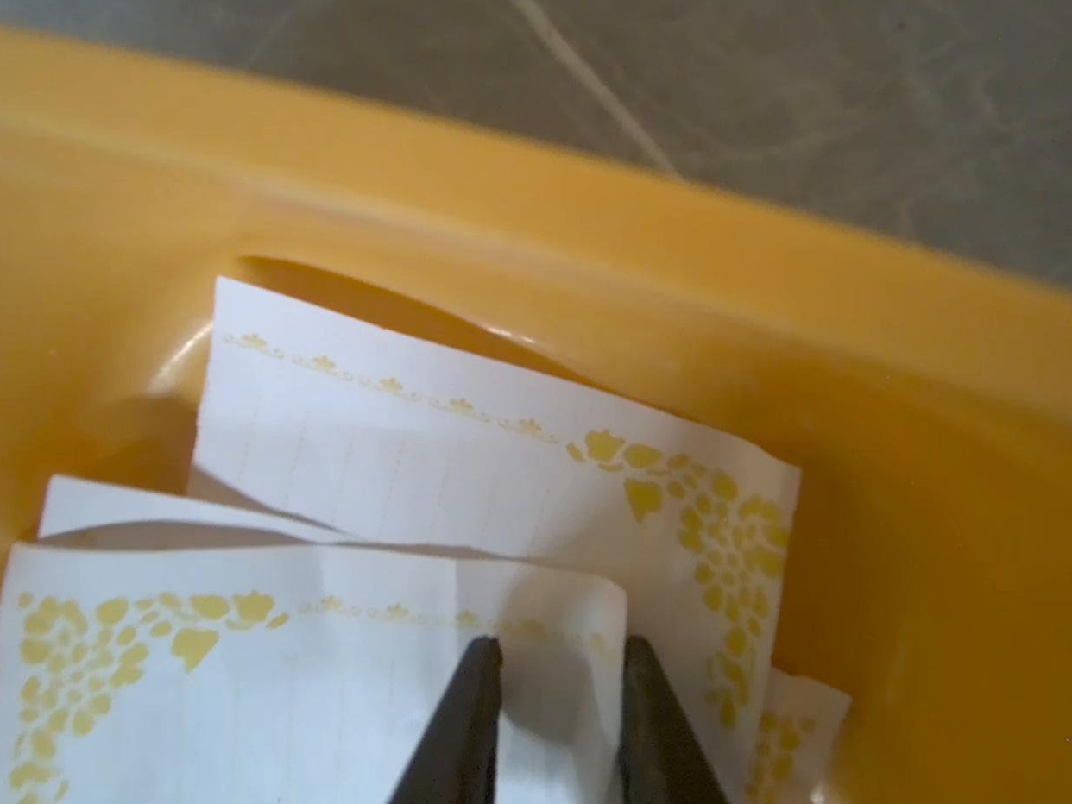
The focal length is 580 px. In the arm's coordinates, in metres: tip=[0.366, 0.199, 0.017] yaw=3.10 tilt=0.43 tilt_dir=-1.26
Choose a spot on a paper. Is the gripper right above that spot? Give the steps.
Paper: at (368, 430)
Where the gripper would land: (549, 671)
Offset right in the picture ≈ -0.028 m
Offset up in the picture ≈ 0.037 m
Picture right, in the arm's axes = (cos(yaw), sin(yaw)) = (cos(3.10), sin(3.10)) = (-0.999, 0.042)
Picture up, in the arm's axes = (-sin(yaw), cos(yaw)) = (-0.042, -0.999)
Move = offset right * picture right + offset up * picture up = -0.028 * (-0.999, 0.042) + 0.037 * (-0.042, -0.999) = (0.026, -0.038) m
New position = tip + move = (0.366, 0.199) + (0.026, -0.038) = (0.392, 0.161) m
Distance to move = sqrt(0.026^2 + (-0.038)^2) = 0.046 m
Lined up (within 0.02 m)? 0.046 >= 0.02, so no
